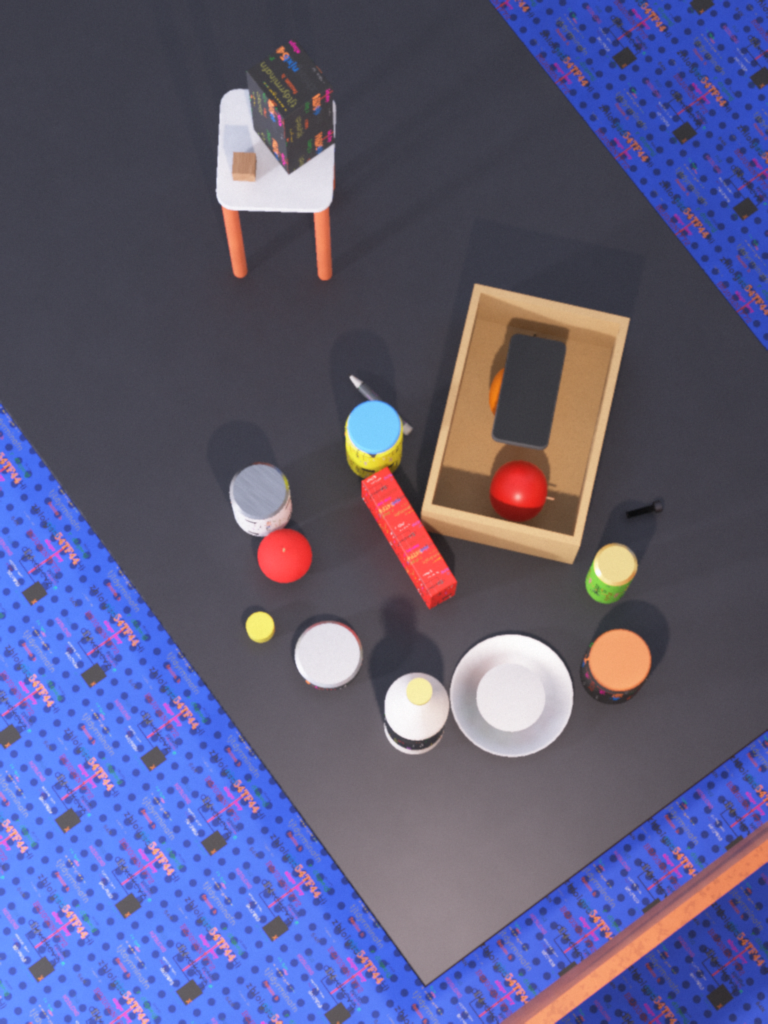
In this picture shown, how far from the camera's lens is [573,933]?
378.4cm

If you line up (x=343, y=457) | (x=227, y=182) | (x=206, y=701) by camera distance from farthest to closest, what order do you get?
(x=206, y=701) → (x=343, y=457) → (x=227, y=182)

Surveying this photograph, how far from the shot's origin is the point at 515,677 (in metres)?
3.222

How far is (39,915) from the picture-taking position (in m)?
3.785

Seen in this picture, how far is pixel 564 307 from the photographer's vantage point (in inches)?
126.10

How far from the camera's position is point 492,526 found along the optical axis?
314.7 centimetres

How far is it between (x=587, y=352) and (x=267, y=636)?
0.561 m

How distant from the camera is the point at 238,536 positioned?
128.42 inches

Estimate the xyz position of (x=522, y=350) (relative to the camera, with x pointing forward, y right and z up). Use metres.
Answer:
(3.227, 0.176, 0.205)

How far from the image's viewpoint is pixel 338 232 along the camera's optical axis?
334.8 centimetres

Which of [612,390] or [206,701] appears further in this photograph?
[206,701]

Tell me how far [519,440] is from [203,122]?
62.4 cm

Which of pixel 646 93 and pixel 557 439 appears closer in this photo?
pixel 557 439

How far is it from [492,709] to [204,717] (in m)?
0.757

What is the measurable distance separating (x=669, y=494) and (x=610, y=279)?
297 mm

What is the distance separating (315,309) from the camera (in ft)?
10.910

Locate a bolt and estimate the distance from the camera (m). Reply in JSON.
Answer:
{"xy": [645, 510], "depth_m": 3.260}

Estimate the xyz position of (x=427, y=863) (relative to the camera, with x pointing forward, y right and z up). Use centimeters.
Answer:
(317.7, 5.4, -43.9)
